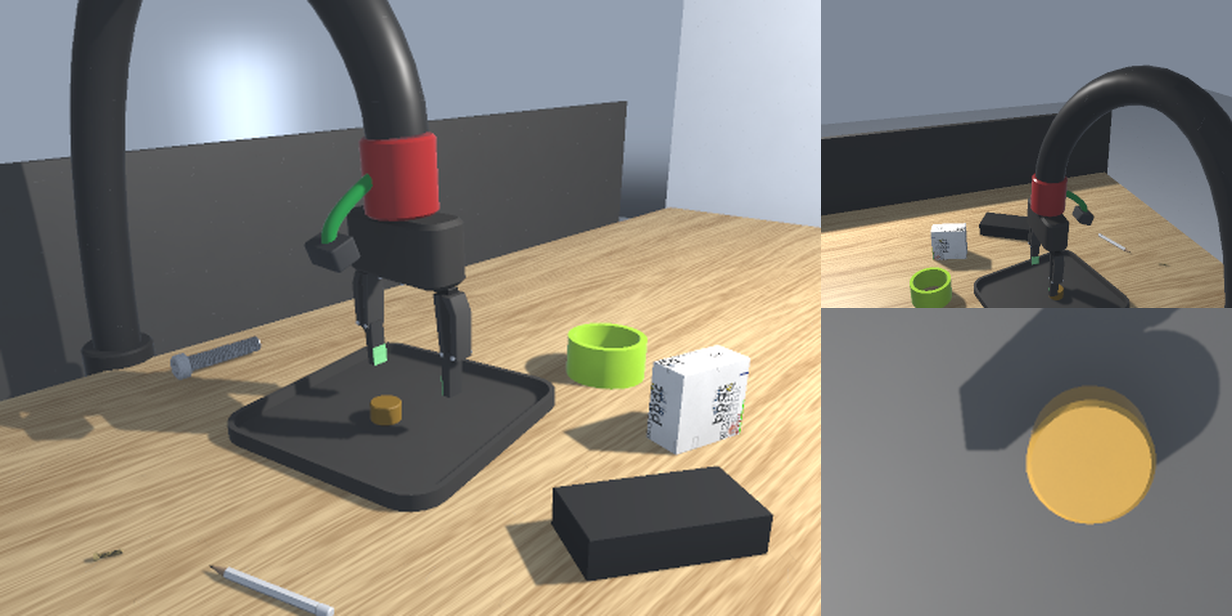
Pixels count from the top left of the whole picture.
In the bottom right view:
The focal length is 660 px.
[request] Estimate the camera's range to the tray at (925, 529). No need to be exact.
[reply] Approx. 20 centimetres
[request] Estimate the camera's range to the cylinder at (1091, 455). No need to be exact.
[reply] Approx. 17 centimetres
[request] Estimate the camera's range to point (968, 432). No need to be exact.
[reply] Approx. 19 centimetres
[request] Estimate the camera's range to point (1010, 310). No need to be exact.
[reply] Approx. 18 centimetres
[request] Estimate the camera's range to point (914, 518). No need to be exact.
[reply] Approx. 20 centimetres
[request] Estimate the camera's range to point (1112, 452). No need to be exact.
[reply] Approx. 17 centimetres
